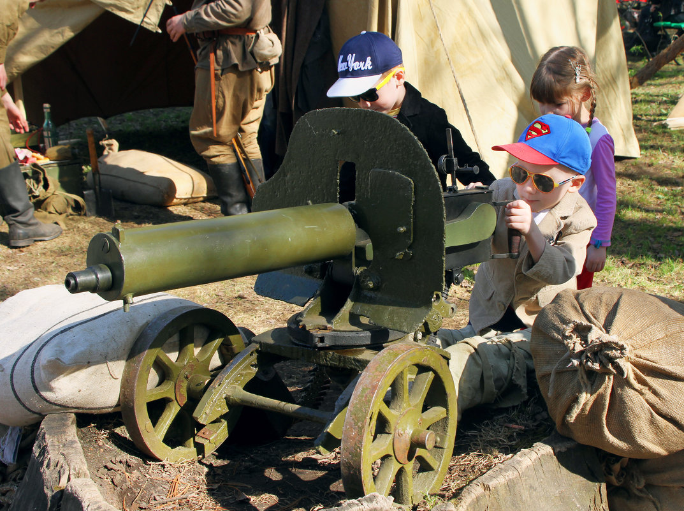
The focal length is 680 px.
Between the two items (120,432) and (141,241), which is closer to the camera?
(141,241)

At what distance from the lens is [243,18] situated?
5605mm

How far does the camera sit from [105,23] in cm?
887

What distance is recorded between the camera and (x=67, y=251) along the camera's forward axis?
5.94 metres

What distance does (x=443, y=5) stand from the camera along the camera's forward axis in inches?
252

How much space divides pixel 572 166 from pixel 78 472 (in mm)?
2218

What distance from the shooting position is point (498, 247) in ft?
9.18

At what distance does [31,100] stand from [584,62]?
7561mm

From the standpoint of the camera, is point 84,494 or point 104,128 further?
point 104,128

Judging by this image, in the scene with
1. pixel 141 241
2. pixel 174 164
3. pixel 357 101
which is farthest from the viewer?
pixel 174 164

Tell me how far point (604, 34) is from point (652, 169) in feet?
5.44

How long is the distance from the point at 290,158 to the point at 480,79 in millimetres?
4383

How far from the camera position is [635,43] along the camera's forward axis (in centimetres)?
1535

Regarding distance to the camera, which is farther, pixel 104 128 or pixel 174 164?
pixel 104 128

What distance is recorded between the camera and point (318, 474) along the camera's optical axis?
282 cm

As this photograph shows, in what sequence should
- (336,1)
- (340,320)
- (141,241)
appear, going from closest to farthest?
(141,241)
(340,320)
(336,1)

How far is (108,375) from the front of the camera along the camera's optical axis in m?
2.76

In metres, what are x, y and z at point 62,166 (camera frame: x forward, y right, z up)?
(6.80, -2.78, 0.88)

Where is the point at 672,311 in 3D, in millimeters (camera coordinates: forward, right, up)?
(2629, 1272, -216)

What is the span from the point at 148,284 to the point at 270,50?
4169mm

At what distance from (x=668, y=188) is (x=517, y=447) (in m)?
5.60

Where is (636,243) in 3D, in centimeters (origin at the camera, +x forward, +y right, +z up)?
(605, 260, 11)

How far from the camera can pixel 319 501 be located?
8.58 feet
